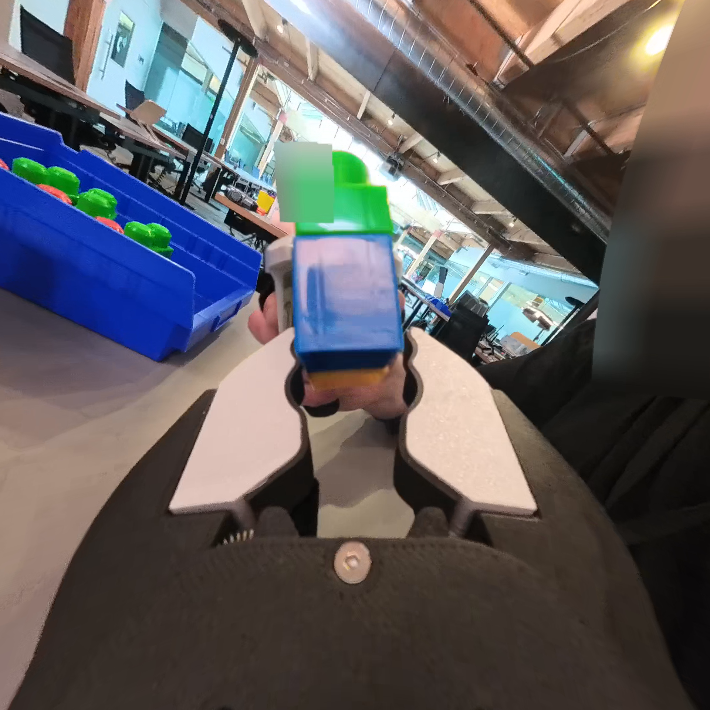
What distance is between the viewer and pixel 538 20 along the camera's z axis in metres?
2.75

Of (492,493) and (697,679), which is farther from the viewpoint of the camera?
(697,679)

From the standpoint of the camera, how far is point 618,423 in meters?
0.28

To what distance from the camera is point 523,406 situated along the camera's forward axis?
0.39 metres

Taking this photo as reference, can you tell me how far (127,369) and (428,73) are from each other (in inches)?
159.63

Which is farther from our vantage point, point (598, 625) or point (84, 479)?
point (84, 479)

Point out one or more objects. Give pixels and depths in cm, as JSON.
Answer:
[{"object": "grey worktop", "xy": [77, 422], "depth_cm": 19.8}]

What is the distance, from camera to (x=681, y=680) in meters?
0.18

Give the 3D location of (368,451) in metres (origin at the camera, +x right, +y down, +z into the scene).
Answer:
(0.017, 0.116, 0.356)

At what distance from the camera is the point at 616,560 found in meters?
0.05

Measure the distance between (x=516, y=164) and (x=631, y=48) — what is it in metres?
1.26

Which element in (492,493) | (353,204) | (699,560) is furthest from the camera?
(699,560)

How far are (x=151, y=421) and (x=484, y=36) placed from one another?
4.54m

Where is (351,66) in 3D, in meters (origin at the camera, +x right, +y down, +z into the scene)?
(-0.044, -3.277, 3.382)

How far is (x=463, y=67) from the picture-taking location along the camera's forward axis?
2957mm

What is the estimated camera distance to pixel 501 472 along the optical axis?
6.7 centimetres

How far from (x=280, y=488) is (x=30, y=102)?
11.522 feet

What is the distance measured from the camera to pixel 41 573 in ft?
0.44
